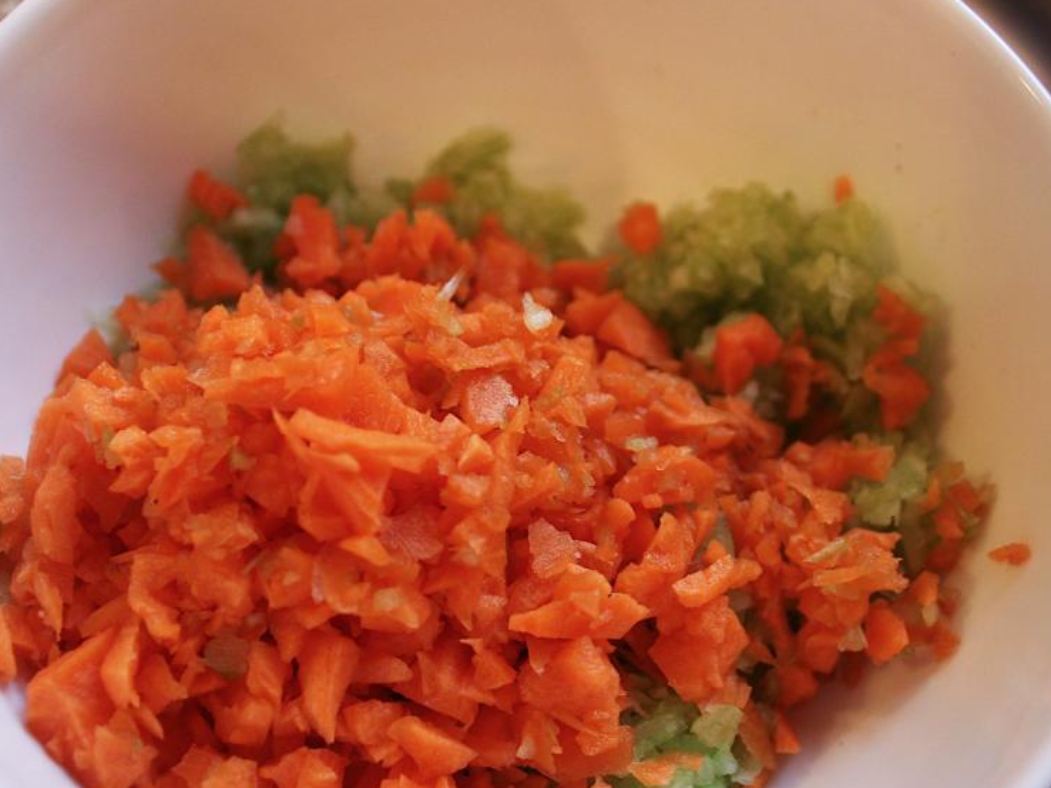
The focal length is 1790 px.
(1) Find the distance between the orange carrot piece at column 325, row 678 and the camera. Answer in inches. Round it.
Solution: about 7 in
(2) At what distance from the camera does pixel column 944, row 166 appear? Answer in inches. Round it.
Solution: about 8 in
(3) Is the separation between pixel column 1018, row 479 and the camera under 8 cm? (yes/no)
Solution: no
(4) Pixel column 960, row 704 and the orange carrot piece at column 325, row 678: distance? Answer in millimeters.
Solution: about 68 mm
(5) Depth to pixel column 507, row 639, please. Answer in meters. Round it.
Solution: about 0.19 m
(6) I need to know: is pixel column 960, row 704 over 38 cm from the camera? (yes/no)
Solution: no
